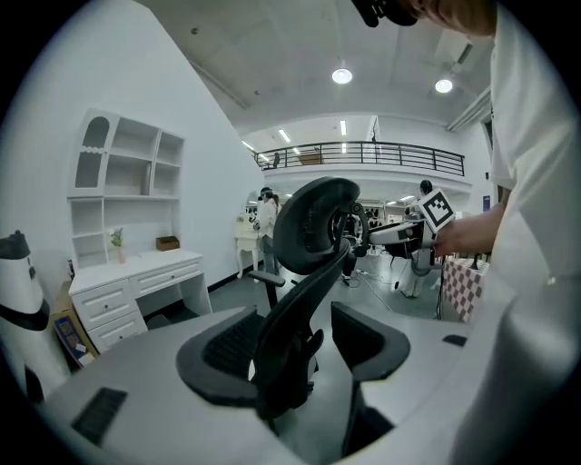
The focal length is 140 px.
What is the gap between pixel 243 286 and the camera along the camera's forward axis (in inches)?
81.49

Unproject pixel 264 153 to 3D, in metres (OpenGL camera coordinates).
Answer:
(-1.204, 3.514, -5.541)

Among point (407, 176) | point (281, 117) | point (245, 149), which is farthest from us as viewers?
point (281, 117)

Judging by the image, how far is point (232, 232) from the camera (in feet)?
7.221

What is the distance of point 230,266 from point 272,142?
720.6cm

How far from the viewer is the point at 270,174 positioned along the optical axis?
4929 mm

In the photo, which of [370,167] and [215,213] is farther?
[370,167]

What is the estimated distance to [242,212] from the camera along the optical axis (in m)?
2.397

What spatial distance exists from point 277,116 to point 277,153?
61.32 inches

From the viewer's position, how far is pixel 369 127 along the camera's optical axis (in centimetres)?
476.7

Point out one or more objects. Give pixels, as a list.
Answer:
- chair [304, 263]

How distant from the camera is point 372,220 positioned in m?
4.279

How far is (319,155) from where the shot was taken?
175.62 inches

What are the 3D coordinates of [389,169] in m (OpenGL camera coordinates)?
(3.110, 2.011, -3.563)

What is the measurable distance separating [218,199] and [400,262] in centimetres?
464.2

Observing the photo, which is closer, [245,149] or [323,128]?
[245,149]

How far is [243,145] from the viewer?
2.185m

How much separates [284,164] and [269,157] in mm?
1176
